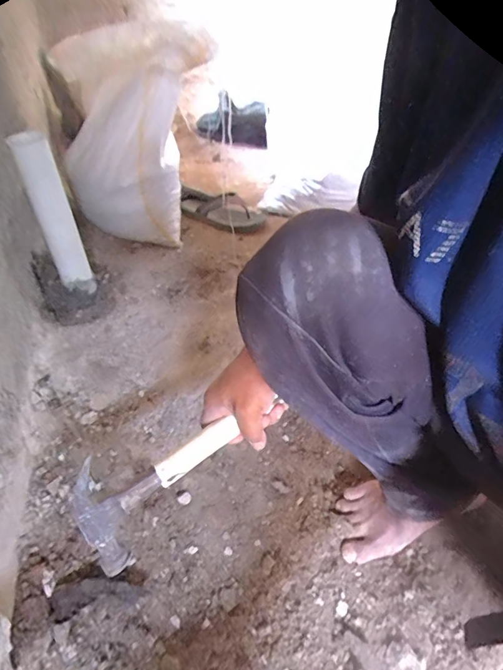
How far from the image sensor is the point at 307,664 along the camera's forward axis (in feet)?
1.485

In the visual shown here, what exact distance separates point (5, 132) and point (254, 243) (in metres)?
0.582

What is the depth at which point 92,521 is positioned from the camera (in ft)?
1.204

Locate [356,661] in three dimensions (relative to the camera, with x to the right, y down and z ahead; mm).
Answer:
(117, 366, 448)

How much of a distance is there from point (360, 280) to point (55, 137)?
104.9cm

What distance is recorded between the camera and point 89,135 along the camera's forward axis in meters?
0.809

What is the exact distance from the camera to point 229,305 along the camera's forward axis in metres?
0.868

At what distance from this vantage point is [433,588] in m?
0.508

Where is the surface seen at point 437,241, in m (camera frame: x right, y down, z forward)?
(0.108, -0.054, 0.231)

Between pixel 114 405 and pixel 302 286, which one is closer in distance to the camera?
pixel 302 286

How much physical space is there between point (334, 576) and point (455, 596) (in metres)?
0.147

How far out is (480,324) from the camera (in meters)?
0.235

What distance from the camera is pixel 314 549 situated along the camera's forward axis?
53.2cm

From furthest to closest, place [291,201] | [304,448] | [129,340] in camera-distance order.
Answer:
1. [291,201]
2. [129,340]
3. [304,448]

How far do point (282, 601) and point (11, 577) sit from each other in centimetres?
32.1

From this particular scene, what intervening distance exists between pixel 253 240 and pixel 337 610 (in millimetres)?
817

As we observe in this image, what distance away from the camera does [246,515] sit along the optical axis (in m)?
0.559

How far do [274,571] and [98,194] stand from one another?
82.4 cm

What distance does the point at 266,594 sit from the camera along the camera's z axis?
1.649 ft

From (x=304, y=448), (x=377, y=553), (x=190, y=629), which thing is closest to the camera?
(x=190, y=629)

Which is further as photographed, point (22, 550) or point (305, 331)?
point (22, 550)

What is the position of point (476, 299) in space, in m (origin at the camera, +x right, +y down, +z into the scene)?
(0.130, -0.021, 0.232)
